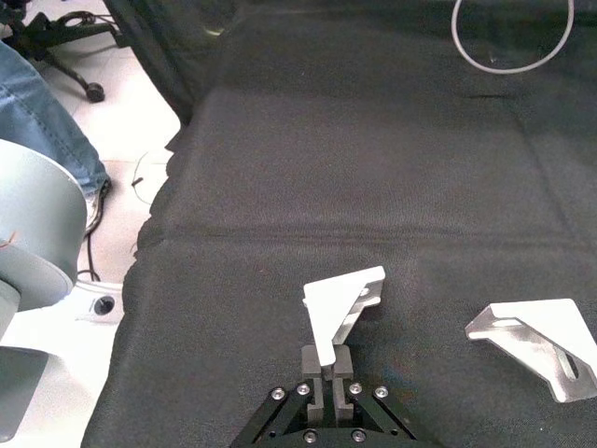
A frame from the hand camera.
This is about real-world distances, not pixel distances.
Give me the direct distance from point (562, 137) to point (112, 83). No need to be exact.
My estimate is 159 centimetres.
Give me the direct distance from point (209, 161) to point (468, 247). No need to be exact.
My estimate is 18 centimetres.
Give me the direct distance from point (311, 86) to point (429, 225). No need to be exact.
My estimate is 16 centimetres.
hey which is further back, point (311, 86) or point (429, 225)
Point (311, 86), I'd say.
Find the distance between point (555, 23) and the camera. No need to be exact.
Roughly 34 centimetres from the viewpoint.
